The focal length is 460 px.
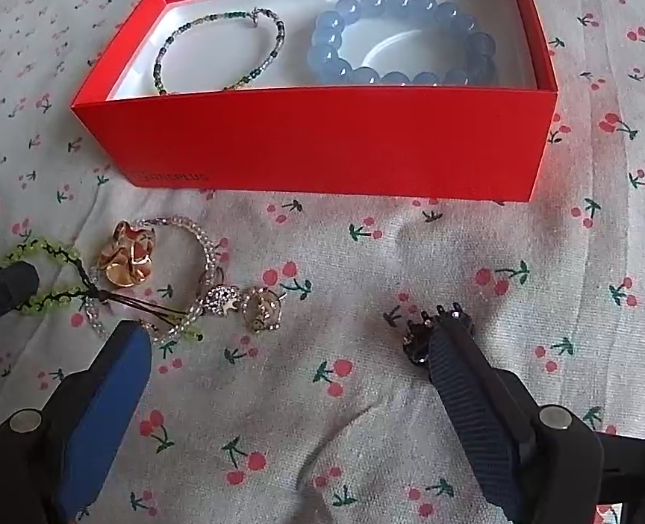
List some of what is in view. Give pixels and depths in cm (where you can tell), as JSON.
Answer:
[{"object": "blue bead bracelet", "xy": [397, 39]}, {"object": "box", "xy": [322, 144], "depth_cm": 15.5}, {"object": "thin beaded bracelet", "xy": [217, 49]}, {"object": "green bracelet", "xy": [50, 260]}, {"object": "small dark ornament", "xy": [419, 338]}]

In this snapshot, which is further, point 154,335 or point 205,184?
point 205,184

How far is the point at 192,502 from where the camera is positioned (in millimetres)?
138

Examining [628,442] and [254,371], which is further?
[254,371]

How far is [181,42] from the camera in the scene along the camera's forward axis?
0.625ft

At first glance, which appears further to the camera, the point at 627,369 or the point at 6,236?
the point at 6,236

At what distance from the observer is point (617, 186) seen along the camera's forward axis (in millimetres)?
152

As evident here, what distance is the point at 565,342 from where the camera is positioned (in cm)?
13.9

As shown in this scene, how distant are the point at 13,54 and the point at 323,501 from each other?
15.26 inches

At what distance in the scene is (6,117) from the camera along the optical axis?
0.819 ft

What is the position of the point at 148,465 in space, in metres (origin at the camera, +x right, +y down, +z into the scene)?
(-0.062, 0.076, 0.147)

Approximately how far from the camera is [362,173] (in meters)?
0.166

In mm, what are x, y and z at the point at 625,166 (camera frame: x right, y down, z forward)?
(124, -35, 154)

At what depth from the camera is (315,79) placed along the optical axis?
0.540 feet

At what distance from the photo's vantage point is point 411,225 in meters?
0.170

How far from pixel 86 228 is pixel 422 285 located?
15.5cm

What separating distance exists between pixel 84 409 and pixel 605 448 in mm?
97

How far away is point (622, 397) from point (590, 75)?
0.145 m
